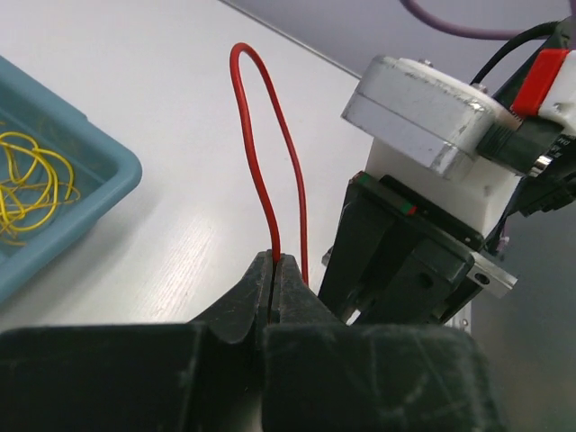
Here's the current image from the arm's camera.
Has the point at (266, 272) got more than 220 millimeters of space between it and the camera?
No.
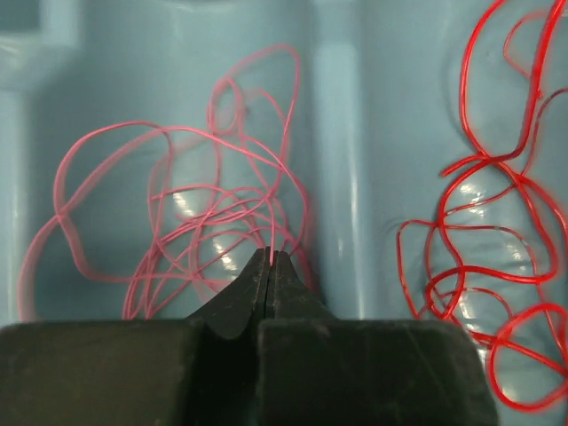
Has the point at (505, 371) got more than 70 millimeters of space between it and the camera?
Yes.
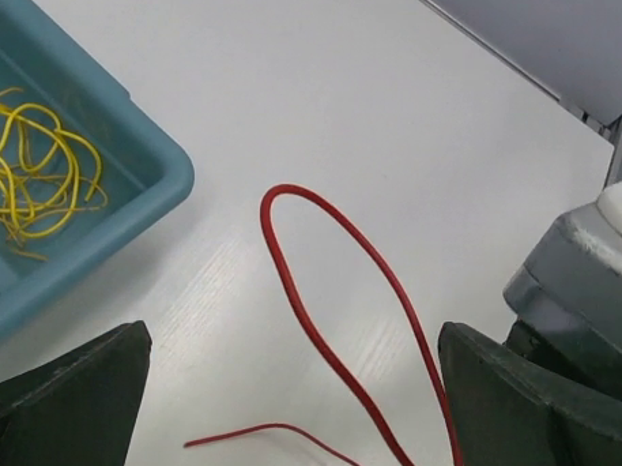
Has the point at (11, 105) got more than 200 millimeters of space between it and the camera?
Yes.
